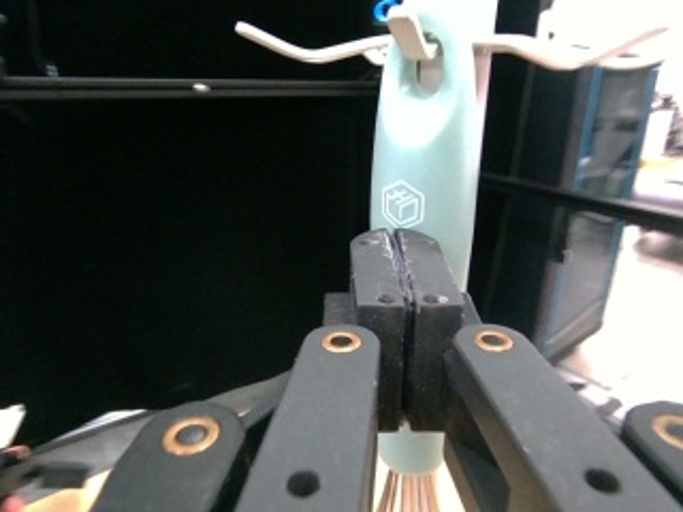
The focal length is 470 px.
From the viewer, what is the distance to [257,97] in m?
1.159

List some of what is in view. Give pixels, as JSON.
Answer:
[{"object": "mint handle", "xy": [425, 161]}, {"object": "white hook", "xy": [415, 41]}]

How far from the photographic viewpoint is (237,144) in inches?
46.76

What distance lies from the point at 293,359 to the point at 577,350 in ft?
4.076

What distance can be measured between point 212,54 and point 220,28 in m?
0.061

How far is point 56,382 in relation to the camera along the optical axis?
1197 millimetres

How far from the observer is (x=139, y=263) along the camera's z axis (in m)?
1.184

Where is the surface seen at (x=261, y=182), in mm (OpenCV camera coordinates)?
(-213, -199, 1259)

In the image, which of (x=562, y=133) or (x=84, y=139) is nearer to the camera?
(x=84, y=139)

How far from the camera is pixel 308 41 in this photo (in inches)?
46.20

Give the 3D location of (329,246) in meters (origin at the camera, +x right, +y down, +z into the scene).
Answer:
(-0.034, -0.031, 1.451)

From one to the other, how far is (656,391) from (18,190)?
207.8 centimetres

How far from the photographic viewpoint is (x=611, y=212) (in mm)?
1002

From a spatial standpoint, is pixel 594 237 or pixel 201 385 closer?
pixel 201 385

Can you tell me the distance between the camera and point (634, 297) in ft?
7.858

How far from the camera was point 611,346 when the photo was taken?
1.960m

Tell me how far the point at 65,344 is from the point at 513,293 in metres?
1.274

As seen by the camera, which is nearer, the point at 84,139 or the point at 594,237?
the point at 84,139
